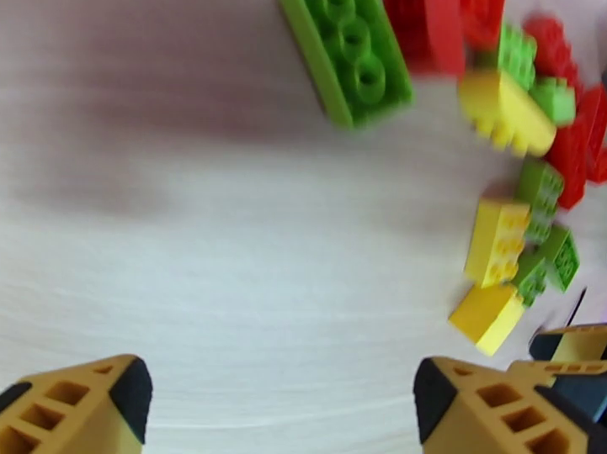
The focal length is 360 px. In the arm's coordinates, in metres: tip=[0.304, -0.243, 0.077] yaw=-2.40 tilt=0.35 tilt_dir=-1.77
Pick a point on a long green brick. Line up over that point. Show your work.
Long green brick: pixel (540, 188)
Spot straight below the gripper: (239, 273)
Gap right in the image ≈ 0.180 m
Gap up in the image ≈ 0.033 m
Image right, in the arm's axes = (cos(yaw), sin(yaw)) = (cos(-2.40), sin(-2.40)) = (-0.737, -0.675)
Image up, in the arm's axes = (-sin(yaw), cos(yaw)) = (0.675, -0.737)
Move = gap right × image right + gap up × image up = 0.180 × (-0.737, -0.675) + 0.033 × (0.675, -0.737) = (-0.110, -0.146) m
Target = tip + move = (0.304, -0.243) + (-0.110, -0.146) = (0.194, -0.389) m
Distance to move = √((-0.110)² + (-0.146)²) = 0.183 m
Lined up before moving (within 0.02 m)? 0.183 ≥ 0.02, so no
